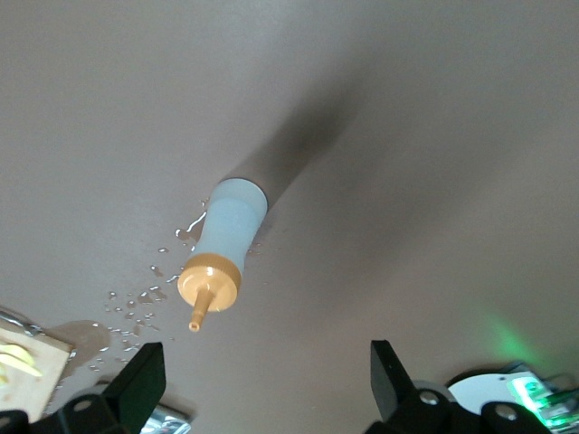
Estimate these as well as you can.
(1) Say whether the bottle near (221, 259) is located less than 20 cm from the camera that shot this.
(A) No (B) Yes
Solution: (A) No
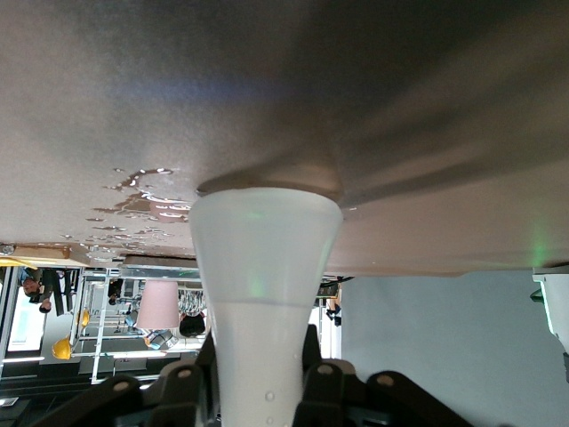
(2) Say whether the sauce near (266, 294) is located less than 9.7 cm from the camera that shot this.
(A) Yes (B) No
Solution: (B) No
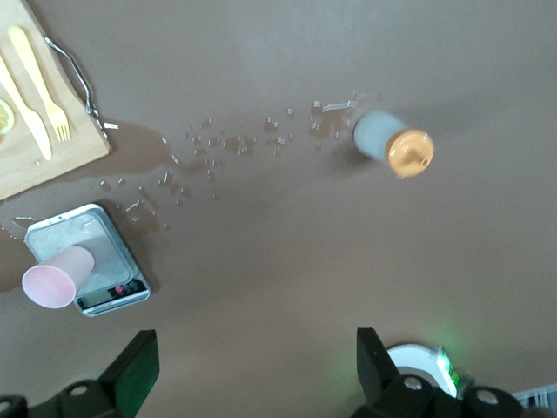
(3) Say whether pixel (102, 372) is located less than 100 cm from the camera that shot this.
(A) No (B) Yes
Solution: (B) Yes
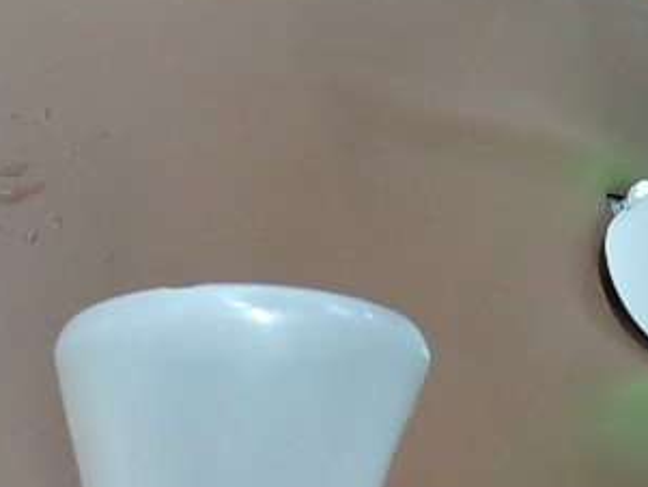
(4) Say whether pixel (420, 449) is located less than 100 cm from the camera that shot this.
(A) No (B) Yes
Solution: (B) Yes
